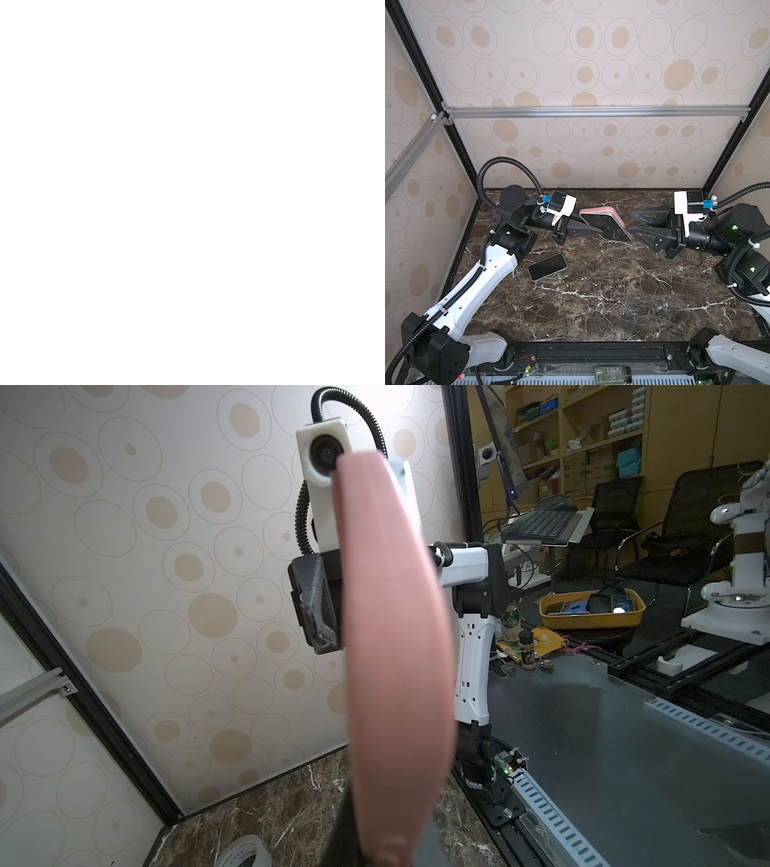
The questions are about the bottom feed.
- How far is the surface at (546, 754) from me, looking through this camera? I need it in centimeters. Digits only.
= 57.6
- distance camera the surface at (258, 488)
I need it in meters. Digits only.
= 0.602
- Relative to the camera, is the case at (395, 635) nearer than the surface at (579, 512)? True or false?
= true
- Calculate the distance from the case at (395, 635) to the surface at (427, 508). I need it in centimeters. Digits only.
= 72.5
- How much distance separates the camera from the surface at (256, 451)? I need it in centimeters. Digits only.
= 58.3
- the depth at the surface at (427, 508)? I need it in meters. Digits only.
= 0.711
